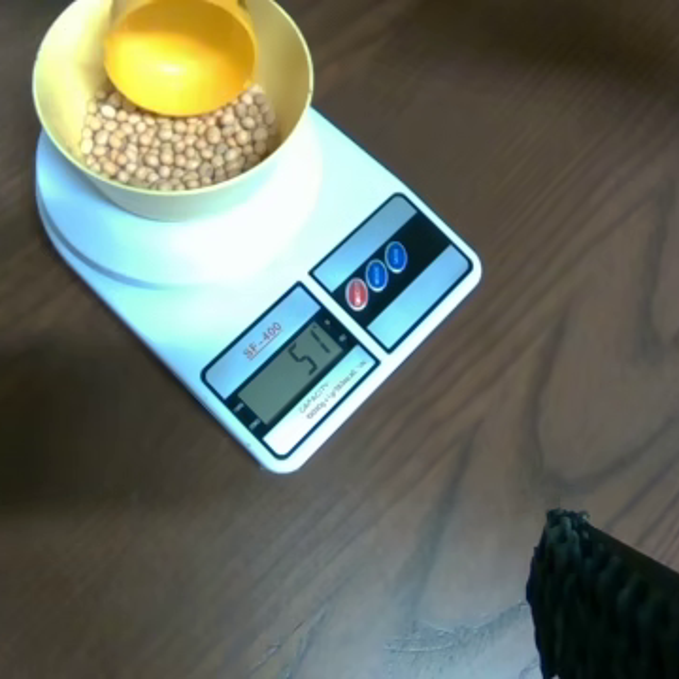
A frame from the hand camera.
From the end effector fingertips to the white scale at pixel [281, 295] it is 0.206 m.
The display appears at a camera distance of 0.289 m.
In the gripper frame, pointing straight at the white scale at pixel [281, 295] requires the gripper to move down.
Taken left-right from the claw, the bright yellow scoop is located 0.030 m left.
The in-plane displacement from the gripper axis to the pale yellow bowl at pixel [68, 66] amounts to 0.083 m left and 0.062 m up.
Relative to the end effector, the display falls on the right.
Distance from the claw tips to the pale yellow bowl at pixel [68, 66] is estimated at 0.256 m.
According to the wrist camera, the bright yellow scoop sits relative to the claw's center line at 0.073 m up.
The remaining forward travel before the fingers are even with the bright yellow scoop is 0.223 m.
